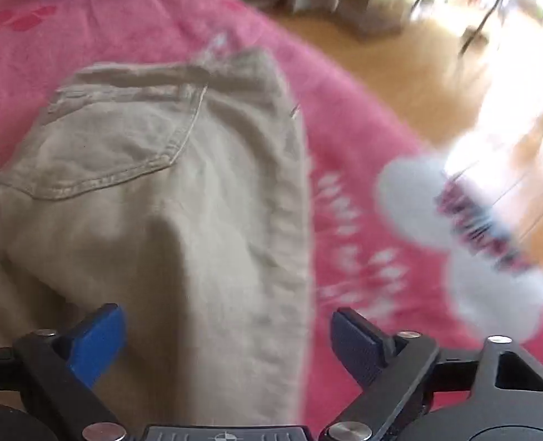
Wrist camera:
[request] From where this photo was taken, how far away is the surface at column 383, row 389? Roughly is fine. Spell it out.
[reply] eight centimetres
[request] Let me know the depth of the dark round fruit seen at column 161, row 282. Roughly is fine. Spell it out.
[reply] not in frame
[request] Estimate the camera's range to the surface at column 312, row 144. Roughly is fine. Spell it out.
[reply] thirty-five centimetres
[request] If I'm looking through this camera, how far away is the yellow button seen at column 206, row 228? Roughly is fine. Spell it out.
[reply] not in this picture
